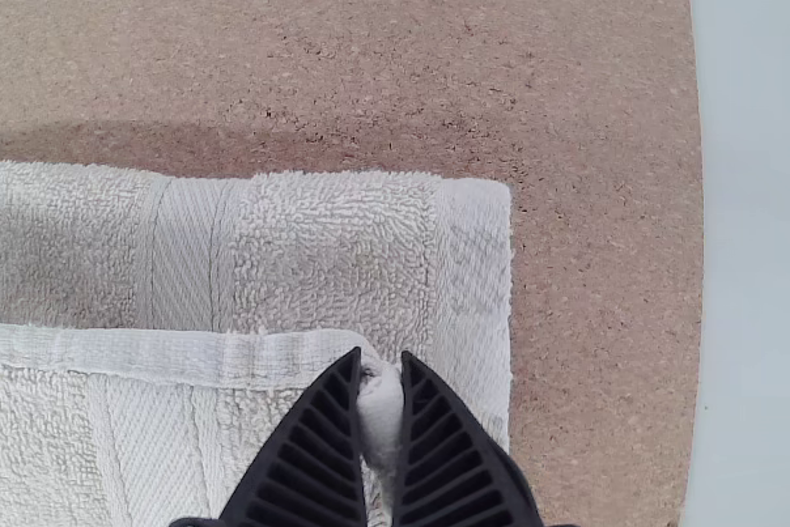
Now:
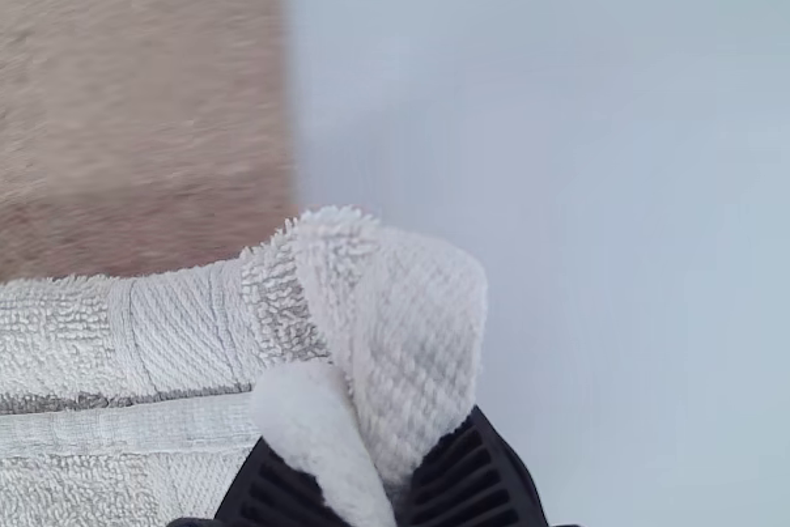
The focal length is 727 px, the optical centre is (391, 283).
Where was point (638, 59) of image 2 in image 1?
out of view
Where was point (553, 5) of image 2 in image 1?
out of view
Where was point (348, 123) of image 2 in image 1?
[734, 215]
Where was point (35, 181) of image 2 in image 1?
[537, 159]
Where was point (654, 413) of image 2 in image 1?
out of view
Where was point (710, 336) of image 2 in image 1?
out of view
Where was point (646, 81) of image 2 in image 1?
out of view
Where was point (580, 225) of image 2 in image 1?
out of view
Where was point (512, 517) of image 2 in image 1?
on the gripper
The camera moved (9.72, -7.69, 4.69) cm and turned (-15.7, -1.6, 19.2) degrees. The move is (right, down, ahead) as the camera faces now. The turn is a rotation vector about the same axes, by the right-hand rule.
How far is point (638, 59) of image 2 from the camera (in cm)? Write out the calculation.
Same point in image 1: out of view, so can't triangulate
Depth by eye ≈ 12.9 cm
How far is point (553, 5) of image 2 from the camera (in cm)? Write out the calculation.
Same point in image 1: out of view, so can't triangulate
Depth by eye ≈ 12.9 cm
